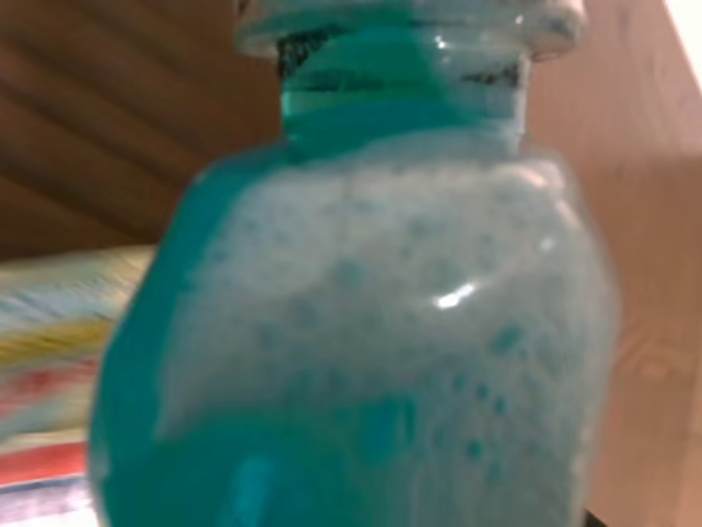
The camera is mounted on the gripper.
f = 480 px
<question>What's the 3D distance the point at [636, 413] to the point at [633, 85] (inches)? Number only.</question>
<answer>12.8</answer>
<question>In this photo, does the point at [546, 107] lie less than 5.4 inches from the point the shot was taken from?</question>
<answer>No.</answer>
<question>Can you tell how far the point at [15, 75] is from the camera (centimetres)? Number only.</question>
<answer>11.5</answer>
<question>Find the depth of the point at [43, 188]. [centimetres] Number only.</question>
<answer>12.1</answer>
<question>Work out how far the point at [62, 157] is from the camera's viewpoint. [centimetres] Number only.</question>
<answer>12.3</answer>
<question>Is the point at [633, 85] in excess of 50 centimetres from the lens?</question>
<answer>No.</answer>
